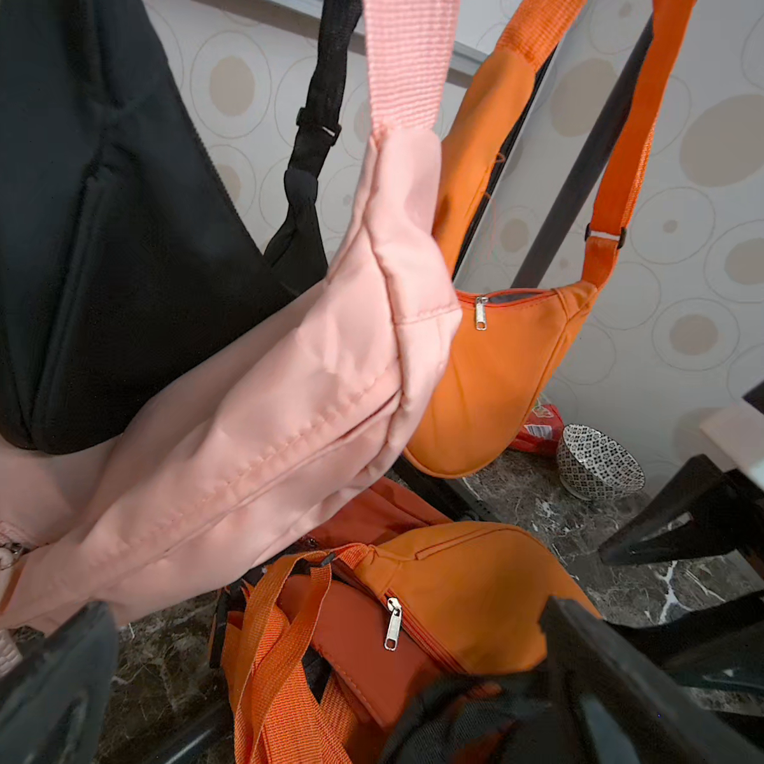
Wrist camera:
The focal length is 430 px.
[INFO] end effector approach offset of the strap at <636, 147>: 287 millimeters
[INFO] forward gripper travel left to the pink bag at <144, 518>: 67 millimeters
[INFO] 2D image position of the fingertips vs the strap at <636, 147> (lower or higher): lower
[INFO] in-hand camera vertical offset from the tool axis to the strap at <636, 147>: 90 millimeters up
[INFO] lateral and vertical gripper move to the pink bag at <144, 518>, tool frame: 73 millimeters left / 35 millimeters down
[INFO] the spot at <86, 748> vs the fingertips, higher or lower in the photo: lower
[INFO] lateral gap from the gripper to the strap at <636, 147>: 225 millimeters right
